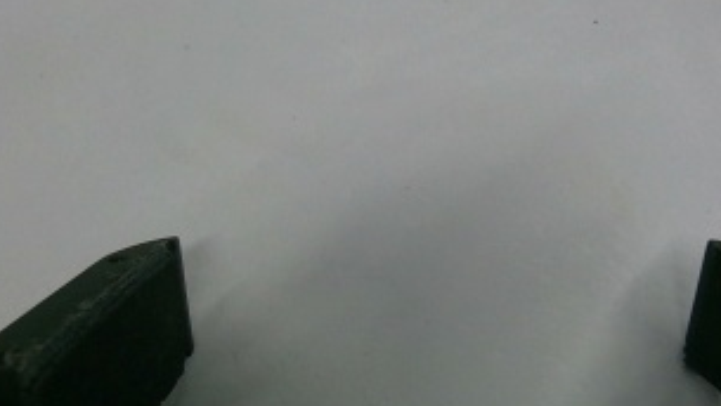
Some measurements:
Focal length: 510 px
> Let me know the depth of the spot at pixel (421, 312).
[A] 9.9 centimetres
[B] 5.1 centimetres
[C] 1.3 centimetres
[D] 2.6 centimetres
A
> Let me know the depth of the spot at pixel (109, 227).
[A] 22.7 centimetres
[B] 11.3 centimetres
B
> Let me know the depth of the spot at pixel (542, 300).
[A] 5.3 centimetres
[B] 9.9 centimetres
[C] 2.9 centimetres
B
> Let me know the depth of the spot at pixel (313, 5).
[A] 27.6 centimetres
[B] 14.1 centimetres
B
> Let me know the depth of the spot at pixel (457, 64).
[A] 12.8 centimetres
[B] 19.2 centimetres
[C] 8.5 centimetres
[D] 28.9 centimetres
A
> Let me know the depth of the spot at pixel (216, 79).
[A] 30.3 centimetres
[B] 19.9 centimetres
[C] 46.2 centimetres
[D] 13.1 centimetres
D
